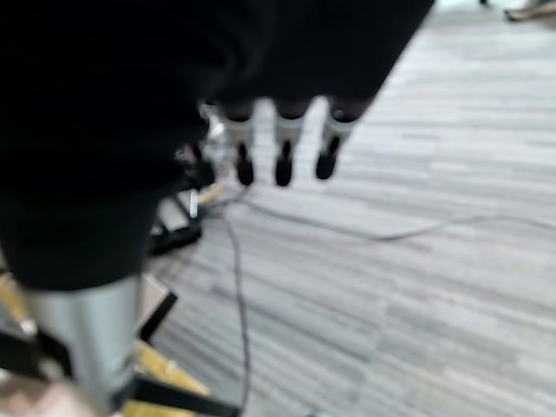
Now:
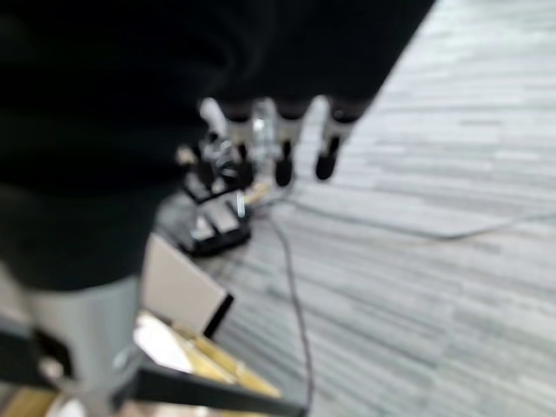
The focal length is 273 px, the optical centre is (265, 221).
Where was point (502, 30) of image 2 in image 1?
[445, 58]
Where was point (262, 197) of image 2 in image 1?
[217, 197]
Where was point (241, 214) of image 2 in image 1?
[193, 213]
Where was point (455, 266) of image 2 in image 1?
[391, 264]
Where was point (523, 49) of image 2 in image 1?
[462, 74]
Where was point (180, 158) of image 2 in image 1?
on the gripper
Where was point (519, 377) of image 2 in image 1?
[445, 369]
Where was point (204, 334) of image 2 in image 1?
[140, 335]
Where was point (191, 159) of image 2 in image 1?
on the gripper
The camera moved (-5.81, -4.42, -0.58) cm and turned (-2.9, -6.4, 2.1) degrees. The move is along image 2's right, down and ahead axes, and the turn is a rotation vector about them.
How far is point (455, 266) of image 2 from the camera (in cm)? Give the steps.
In image 1: (391, 264)
Lens distortion: small
Corrected for the turn = (391, 264) rotated by (2.9, 6.4, -2.1) degrees = (431, 247)
Disparity in x = 431 - 455 = -24 px
Pixels from centre = 431 - 265 = 166 px
Depth = (focal length * move right - pixels from centre * move ahead) / disparity = (273 * (-5.81) - 166 * (-0.58)) / (-24) = (-1586.13 - (-96.28)) / (-24) = -1489.85 / (-24) = 62.1 cm
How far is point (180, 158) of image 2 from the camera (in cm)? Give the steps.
In image 1: it moves with the camera, so can't triangulate
Estimated depth ≈ 7.1 cm
